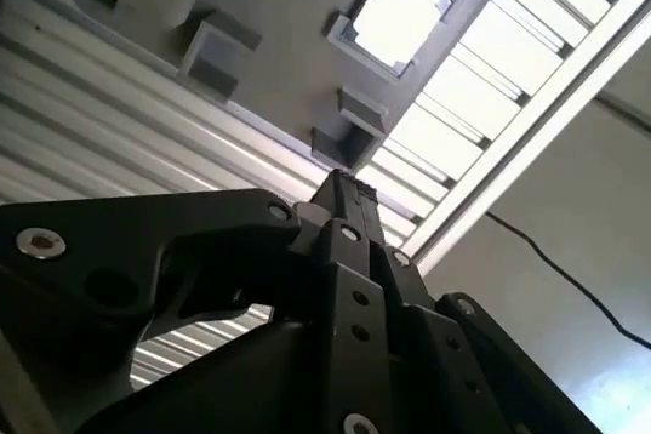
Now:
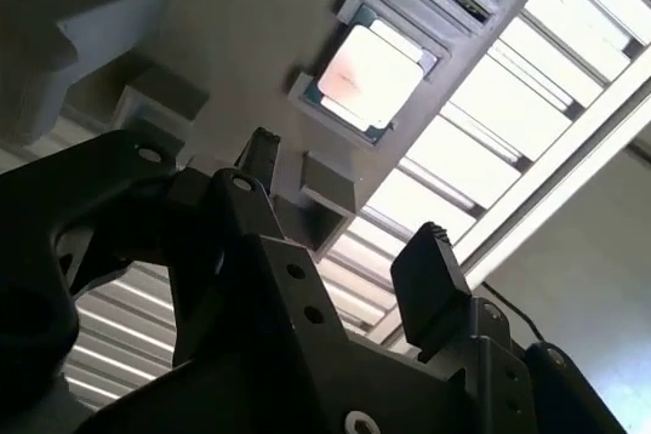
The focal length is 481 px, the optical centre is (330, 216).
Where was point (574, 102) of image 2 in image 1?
[564, 43]
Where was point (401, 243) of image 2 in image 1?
[419, 172]
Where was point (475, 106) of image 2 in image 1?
[481, 46]
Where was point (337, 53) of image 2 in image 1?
out of view
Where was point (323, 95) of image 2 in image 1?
[357, 34]
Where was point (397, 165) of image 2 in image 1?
[415, 99]
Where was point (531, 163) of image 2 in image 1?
[529, 98]
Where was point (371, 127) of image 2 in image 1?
[397, 63]
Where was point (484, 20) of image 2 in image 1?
out of view
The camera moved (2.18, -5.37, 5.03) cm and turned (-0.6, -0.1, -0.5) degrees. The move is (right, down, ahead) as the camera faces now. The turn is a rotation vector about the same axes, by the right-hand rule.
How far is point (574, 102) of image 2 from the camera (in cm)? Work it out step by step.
In image 1: (564, 43)
Lens distortion: small
Without the rotation = (564, 43) rotated by (0.6, 0.1, 0.5) degrees = (567, 39)
Parallax in y = 39 - 102 = -63 px
Pixels from centre = 39 - 216 = -177 px
Depth = (focal length * move down - pixels from centre * move ahead) / parallax = (481 * (-5.37) - (-177) * 5.03) / (-63) = (-2582.97 - (-890.31)) / (-63) = -1692.66 / (-63) = 26.9 cm
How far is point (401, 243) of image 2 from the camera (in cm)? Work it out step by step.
In image 1: (419, 172)
Lens distortion: small
Without the rotation = (419, 172) rotated by (0.6, 0.1, 0.5) degrees = (420, 168)
Parallax in y = 168 - 243 = -75 px
Pixels from centre = 168 - 216 = -48 px
Depth = (focal length * move down - pixels from centre * move ahead) / parallax = (481 * (-5.37) - (-48) * 5.03) / (-75) = (-2582.97 - (-241.44)) / (-75) = -2341.53 / (-75) = 31.2 cm
